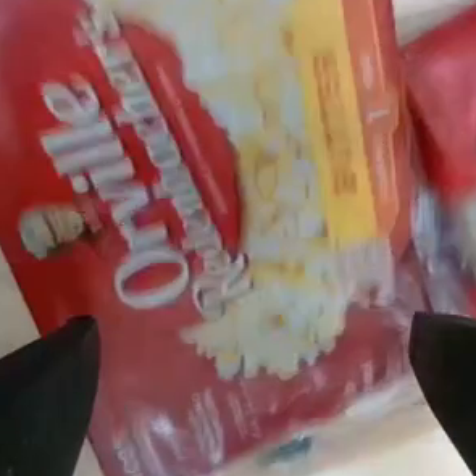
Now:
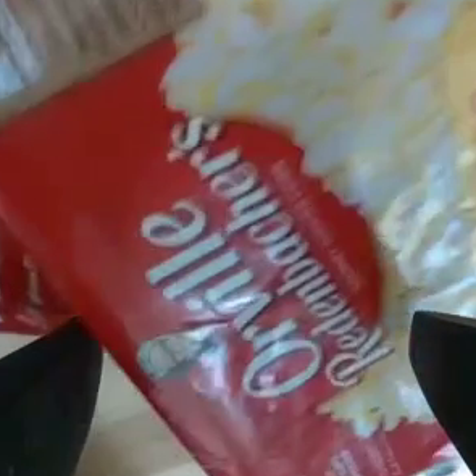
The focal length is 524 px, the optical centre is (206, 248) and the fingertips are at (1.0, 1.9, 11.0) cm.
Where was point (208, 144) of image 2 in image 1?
[110, 39]
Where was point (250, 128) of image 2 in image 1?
[143, 33]
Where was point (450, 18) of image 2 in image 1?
out of view
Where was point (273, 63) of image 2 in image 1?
out of view
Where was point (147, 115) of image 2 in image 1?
out of view
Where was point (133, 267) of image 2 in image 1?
[32, 129]
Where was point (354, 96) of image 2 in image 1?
[224, 31]
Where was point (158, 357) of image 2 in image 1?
[41, 232]
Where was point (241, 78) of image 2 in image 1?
out of view
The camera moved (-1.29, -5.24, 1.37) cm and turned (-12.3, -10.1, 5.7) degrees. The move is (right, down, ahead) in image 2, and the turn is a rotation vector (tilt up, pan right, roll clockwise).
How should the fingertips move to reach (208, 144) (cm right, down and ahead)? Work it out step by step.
Match in image 1: (110, 39)
Lens distortion: small
Corrected for the turn = (110, 39) rotated by (12.3, 10.1, -5.7) degrees = (170, -92)
Shift in y = -92 − 144 = -236 px
Pixels from centre = -92 − 248 = -340 px
Depth = (focal length × move down − pixels from centre × move ahead) / shift = (524 × (-5.24) − (-340) × 1.37) / (-236) = (-2745.76 − (-465.8)) / (-236) = -2279.96 / (-236) = 9.7 cm
Right of the camera = (x − centre x) × depth / focal length = (208 − 206) × 9.7 / 524 = 0.0 cm
Down from the camera = (y − centre y) × depth / focal length = (144 − 248) × 9.7 / 524 = -1.9 cm
Offset = (right, down, depth) − fingertips = (0.0, -1.9, 9.7) − (1.0, 1.9, 11.0) = (-1.0, -3.8, -1.3) cm
Between the fingers? no
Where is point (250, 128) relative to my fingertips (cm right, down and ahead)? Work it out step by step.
Match in image 1: (143, 33)
Lens distortion: small
Corrected for the turn = (143, 33) rotated by (12.3, 10.1, -5.7) degrees = (204, -107)
Shift in y = -107 − 128 = -235 px
Pixels from centre = -107 − 248 = -355 px
Depth = (focal length × move down − pixels from centre × move ahead) / shift = (524 × (-5.24) − (-355) × 1.37) / (-235) = (-2745.76 − (-486.35)) / (-235) = -2259.41 / (-235) = 9.6 cm
Right of the camera = (x − centre x) × depth / focal length = (250 − 206) × 9.6 / 524 = 0.8 cm
Down from the camera = (y − centre y) × depth / focal length = (128 − 248) × 9.6 / 524 = -2.2 cm
Offset = (right, down, depth) − fingertips = (0.8, -2.2, 9.6) − (1.0, 1.9, 11.0) = (-0.2, -4.1, -1.4) cm
Between the fingers? no
